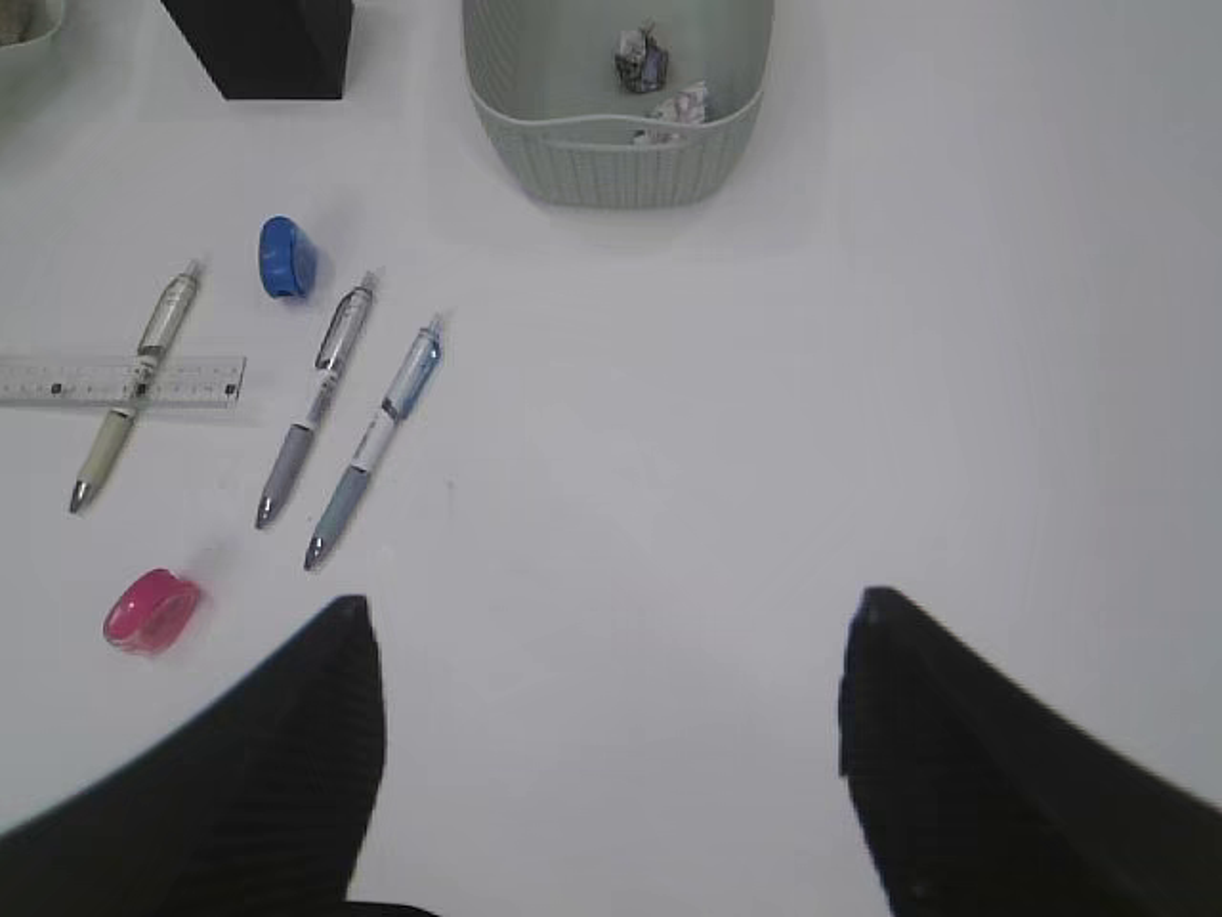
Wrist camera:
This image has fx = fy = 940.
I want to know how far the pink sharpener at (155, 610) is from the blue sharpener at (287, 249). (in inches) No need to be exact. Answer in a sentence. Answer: The estimated distance from the blue sharpener at (287, 249) to the pink sharpener at (155, 610) is 8 in.
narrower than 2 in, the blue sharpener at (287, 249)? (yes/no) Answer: Yes
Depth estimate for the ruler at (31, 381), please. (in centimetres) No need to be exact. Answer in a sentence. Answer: The distance from the camera to the ruler at (31, 381) is 51 cm.
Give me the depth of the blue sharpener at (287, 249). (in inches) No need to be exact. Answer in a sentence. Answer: The camera is separated from the blue sharpener at (287, 249) by 20 in.
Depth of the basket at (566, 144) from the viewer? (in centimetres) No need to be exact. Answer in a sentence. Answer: The basket at (566, 144) appears at a camera distance of 46 cm.
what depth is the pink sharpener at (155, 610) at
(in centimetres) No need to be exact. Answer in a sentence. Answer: The depth of the pink sharpener at (155, 610) is 44 cm.
